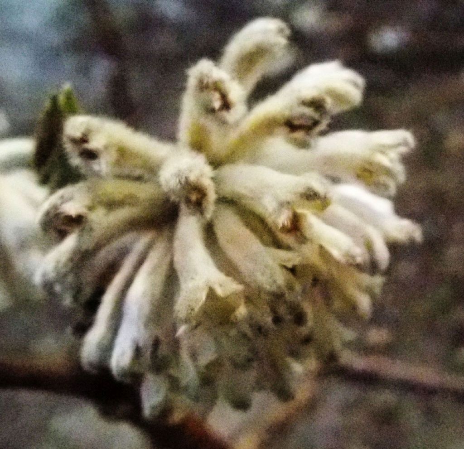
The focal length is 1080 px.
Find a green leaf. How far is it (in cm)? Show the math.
Pixel: (53, 142)
Endpoints: (51, 190), (64, 85)
Apparent size = sqrt((64 - 51)^2 + (190 - 85)^2) = 106 px
Real size: about 1.2 cm
Depth = focal length * real size / apparent size = 1080 * 1.2 / 106 = 12.2 cm
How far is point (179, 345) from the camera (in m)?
0.114
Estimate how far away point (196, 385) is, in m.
0.115
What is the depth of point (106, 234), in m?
0.110
